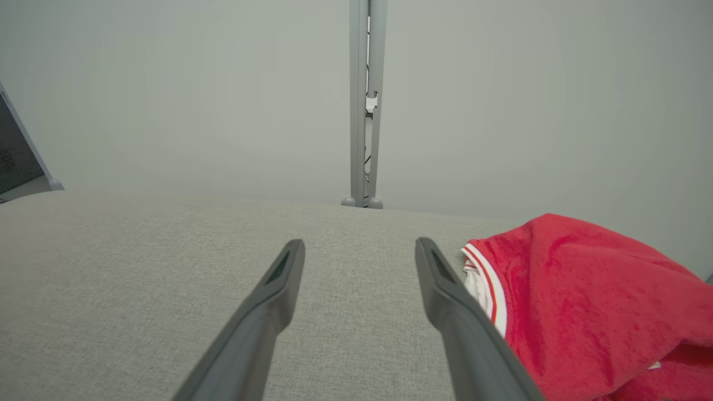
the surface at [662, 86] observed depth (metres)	0.505
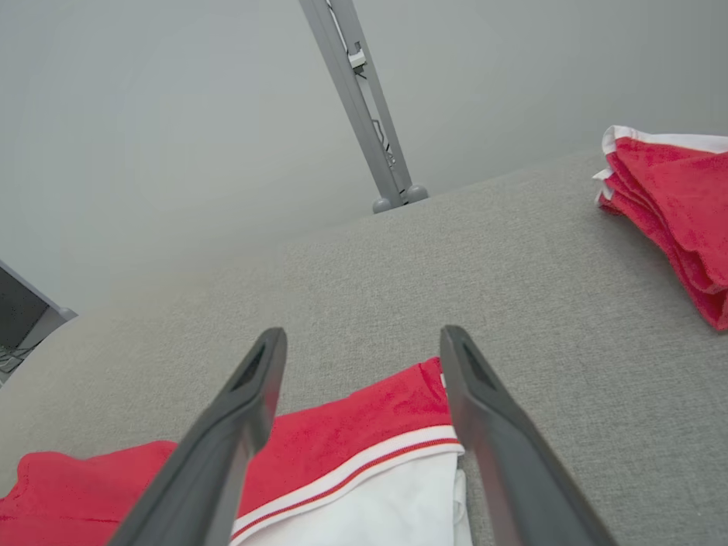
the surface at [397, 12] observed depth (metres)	0.588
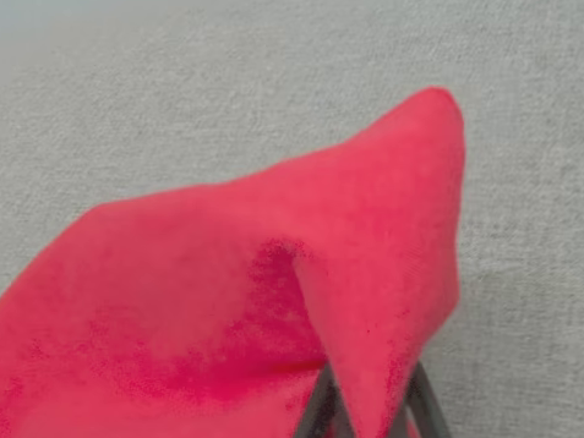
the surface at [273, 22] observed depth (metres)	0.338
